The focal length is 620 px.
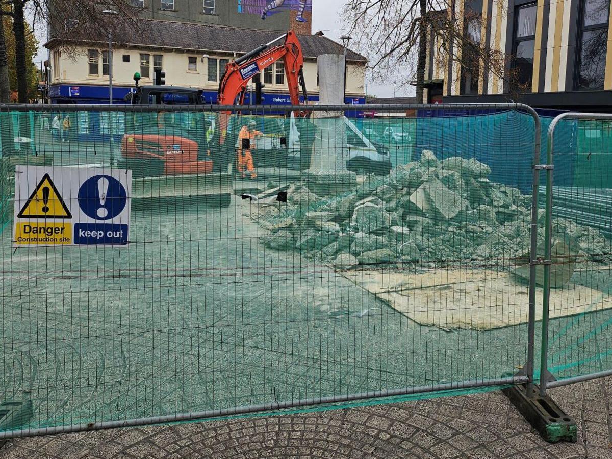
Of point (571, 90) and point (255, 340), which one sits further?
point (571, 90)

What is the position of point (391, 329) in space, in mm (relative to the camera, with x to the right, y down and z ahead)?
(815, 944, 5886)

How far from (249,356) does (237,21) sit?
66.8 meters

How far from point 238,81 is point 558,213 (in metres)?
11.3

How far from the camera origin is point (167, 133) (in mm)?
4073

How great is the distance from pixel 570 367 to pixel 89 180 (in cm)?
361

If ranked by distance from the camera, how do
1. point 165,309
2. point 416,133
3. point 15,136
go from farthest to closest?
point 165,309 → point 416,133 → point 15,136

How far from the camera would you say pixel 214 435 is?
13.1 ft

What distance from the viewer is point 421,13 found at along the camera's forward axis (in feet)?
57.5

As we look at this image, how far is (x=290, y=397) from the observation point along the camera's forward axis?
14.2 ft

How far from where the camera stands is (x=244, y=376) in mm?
4725

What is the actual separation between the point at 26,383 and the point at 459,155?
3.80m

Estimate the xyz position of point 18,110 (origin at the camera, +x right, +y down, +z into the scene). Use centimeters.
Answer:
(-165, -68, 363)

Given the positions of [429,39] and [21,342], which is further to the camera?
[429,39]

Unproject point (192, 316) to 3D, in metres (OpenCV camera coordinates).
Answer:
(-1.14, 0.88, 6.32)

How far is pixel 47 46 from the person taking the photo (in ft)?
191

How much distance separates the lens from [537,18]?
2271 cm

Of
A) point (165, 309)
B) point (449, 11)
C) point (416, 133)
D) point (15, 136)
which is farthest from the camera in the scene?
point (449, 11)

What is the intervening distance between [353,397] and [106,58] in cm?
5715

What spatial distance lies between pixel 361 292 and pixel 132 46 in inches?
2162

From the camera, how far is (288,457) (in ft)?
12.1

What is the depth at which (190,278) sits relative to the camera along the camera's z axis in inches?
257
